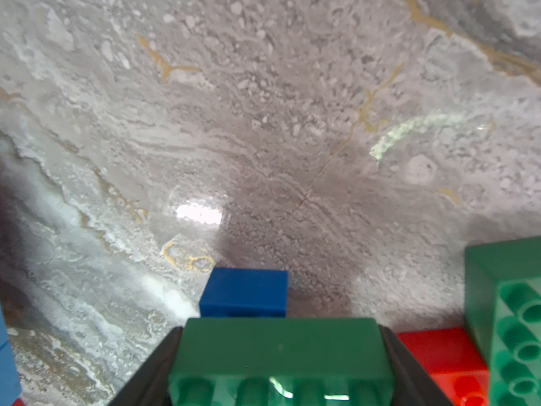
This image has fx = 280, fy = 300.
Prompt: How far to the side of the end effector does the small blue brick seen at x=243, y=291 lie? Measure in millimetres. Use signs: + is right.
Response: -14

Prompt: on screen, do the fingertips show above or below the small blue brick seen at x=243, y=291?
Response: below

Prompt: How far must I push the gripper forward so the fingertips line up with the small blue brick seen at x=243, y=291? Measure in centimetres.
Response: 1.4

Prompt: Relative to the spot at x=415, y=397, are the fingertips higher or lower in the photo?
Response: higher

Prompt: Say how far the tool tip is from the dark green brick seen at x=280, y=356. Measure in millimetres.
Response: 16

